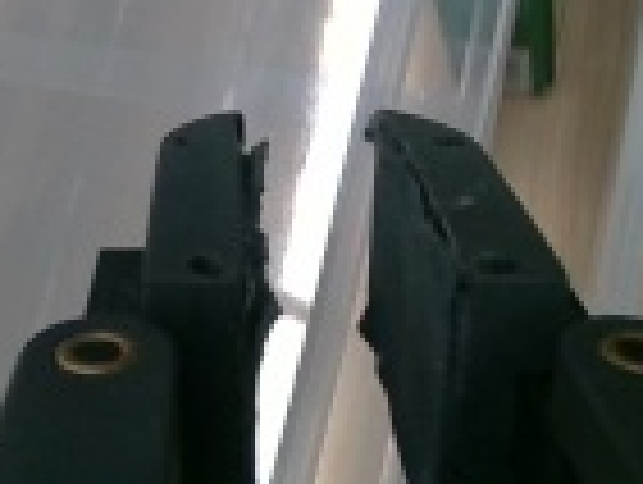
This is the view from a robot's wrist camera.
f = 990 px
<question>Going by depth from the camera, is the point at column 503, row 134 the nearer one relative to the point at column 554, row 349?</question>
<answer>No.</answer>
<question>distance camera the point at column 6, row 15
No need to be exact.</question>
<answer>About 0.29m.</answer>
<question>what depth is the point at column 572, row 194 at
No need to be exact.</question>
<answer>About 0.28m.</answer>
